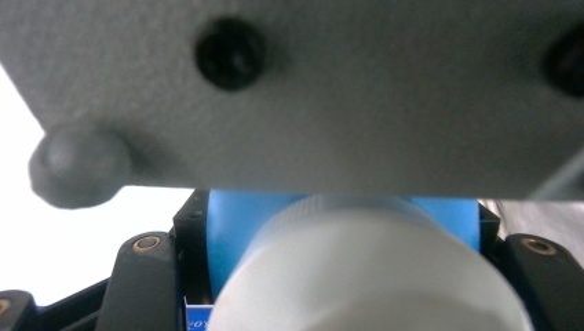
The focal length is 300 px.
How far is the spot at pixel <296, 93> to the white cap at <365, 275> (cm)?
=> approx. 3.5 centimetres
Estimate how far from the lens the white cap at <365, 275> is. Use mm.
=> approx. 55 millimetres
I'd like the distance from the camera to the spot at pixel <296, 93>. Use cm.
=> approx. 4.7 centimetres
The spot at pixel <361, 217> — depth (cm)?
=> approx. 6.5 centimetres
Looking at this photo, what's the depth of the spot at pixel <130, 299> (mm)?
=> approx. 68 millimetres
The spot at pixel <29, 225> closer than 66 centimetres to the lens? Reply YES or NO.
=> YES
